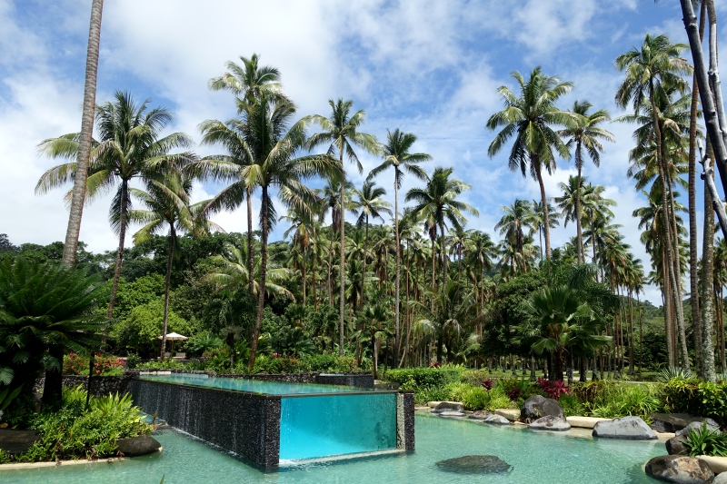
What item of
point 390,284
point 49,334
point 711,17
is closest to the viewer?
point 711,17

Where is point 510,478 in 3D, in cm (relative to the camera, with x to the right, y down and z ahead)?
(260, 419, 926)

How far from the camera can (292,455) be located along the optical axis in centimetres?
1059

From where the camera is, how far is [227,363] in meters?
25.8

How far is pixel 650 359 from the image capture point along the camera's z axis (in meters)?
57.7

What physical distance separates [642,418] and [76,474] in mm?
14391

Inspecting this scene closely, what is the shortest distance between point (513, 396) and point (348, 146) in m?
21.1

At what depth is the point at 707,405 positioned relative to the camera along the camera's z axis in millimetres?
13656

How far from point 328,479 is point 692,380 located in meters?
12.0

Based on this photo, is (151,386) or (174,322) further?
(174,322)

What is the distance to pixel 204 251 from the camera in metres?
55.5

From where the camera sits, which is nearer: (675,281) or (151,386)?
(151,386)

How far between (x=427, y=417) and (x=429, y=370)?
417 cm

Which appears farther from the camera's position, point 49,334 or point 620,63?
point 620,63

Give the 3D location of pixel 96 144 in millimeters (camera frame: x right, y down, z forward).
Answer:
(-11765, -4289, 23016)

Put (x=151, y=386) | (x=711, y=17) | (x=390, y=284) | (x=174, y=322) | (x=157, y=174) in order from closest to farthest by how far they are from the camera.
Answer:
(x=711, y=17) < (x=151, y=386) < (x=157, y=174) < (x=174, y=322) < (x=390, y=284)

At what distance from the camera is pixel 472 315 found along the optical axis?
1377 inches

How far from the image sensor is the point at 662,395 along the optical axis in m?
15.6

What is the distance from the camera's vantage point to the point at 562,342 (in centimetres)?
1781

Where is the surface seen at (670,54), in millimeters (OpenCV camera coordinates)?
(14291, -8765, 24312)

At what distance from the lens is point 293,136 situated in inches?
955

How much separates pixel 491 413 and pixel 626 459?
7.11 m

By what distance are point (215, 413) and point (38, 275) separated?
16.2 feet
